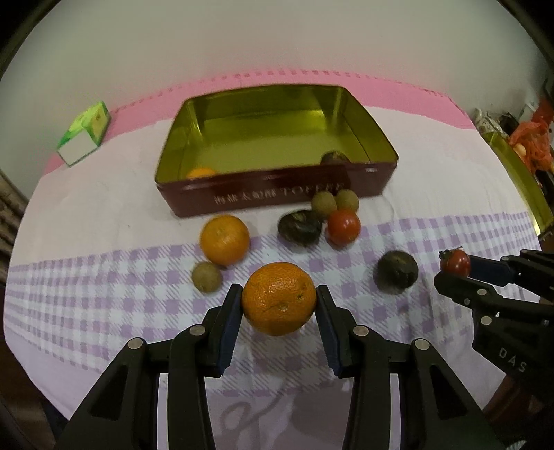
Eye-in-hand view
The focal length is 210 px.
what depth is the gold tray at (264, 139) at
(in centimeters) The camera is 25.8 cm from the gold tray at (264, 139).
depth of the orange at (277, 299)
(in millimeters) The camera is 100 mm from the orange at (277, 299).
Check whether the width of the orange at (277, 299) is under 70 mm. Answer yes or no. Yes
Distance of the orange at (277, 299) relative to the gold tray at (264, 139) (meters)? Around 0.222 m.
